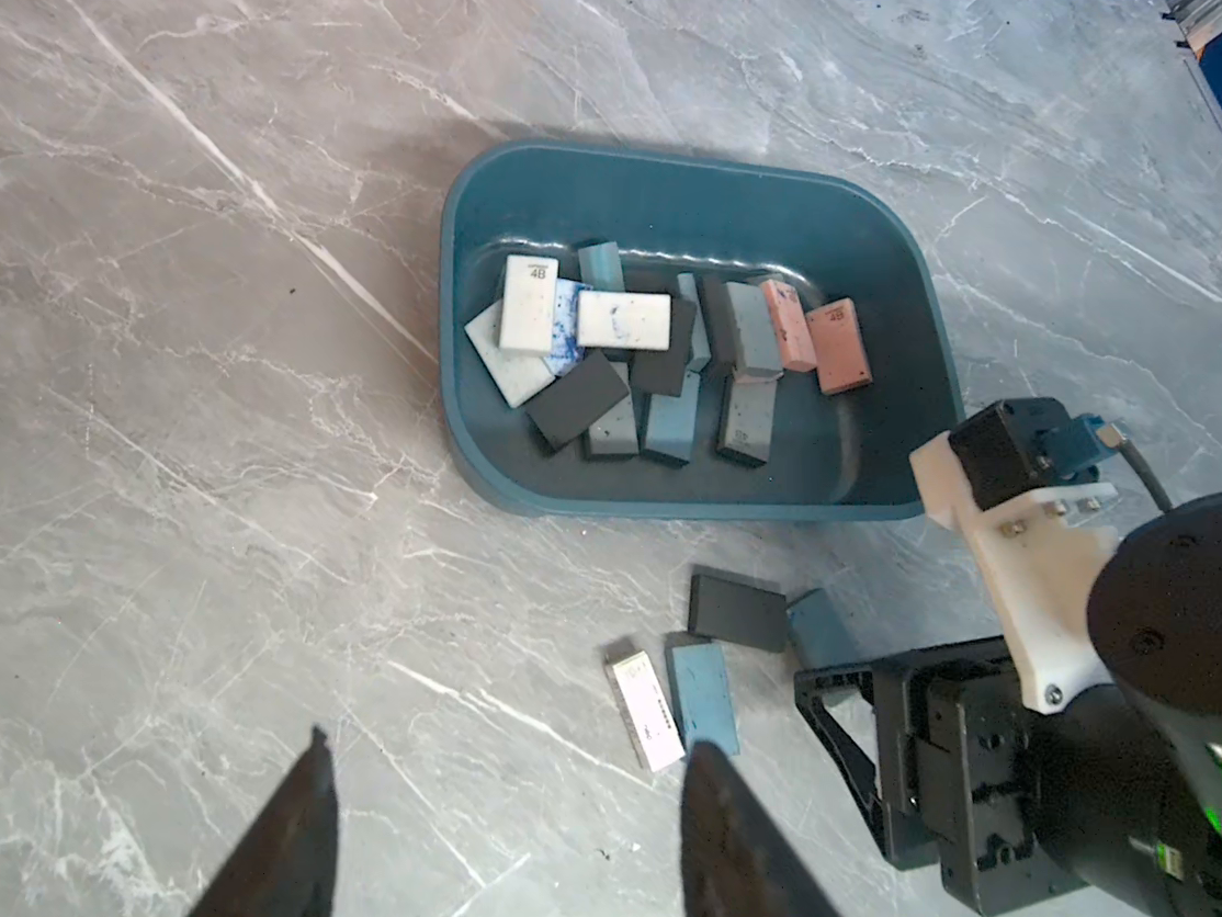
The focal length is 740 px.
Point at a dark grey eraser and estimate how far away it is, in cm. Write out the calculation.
Pixel: (572, 403)
Endpoints: (538, 430), (617, 370)
Apparent size = √((617 - 538)² + (430 - 370)²) = 99 px
Real size ≈ 4.6 cm
Distance = focal length × real size / apparent size = 740 × 4.6 / 99 = 34.4 cm
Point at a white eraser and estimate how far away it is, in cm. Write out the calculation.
Pixel: (622, 320)
Endpoints: (578, 318), (669, 322)
Apparent size = √((669 - 578)² + (322 - 318)²) = 91 px
Real size ≈ 4.4 cm
Distance = focal length × real size / apparent size = 740 × 4.4 / 91 = 35.8 cm
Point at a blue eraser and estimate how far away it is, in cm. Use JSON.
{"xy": [696, 659], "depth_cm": 33.0}
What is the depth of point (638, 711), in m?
0.315
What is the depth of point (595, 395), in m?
0.349
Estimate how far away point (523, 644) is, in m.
0.325
